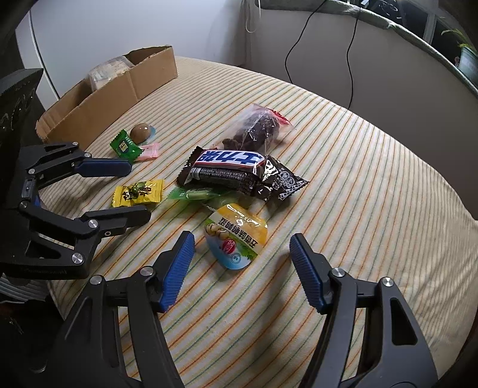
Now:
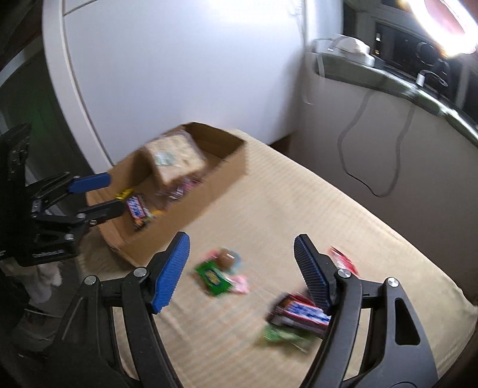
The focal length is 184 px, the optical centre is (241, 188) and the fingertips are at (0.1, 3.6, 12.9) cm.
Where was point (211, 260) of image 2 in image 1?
[124, 132]
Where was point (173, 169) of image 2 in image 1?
[107, 80]
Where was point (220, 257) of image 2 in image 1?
[134, 128]
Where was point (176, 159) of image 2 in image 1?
[110, 73]
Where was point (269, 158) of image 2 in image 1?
[202, 65]
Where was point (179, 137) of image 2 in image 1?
[116, 59]
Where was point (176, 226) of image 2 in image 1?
[101, 117]
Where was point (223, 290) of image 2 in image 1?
[135, 159]
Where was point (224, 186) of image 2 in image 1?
[152, 87]
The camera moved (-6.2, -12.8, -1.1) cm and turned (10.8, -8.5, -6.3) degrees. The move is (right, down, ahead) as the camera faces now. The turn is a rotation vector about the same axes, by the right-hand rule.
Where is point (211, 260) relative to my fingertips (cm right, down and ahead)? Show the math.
Same point in image 1: (124, 132)
Lens distortion: too large to triangulate
Depth by eye ≈ 20.7 cm
Right of the camera ≈ -3.6 cm
Down from the camera ≈ 8.6 cm
From the fingertips = (right, down, depth) - fingertips = (-3.6, 8.6, 20.7) - (0.1, 3.6, 12.9) = (-3.7, 5.0, 7.8) cm
Between the fingers? no
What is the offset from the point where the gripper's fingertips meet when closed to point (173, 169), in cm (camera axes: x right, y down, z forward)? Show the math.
Same point in image 1: (107, 80)
Lens distortion: too large to triangulate
Depth by eye ≈ 27.3 cm
Right of the camera ≈ -10.6 cm
Down from the camera ≈ -2.9 cm
From the fingertips = (right, down, depth) - fingertips = (-10.6, -2.9, 27.3) - (0.1, 3.6, 12.9) = (-10.7, -6.5, 14.4) cm
Between the fingers? no
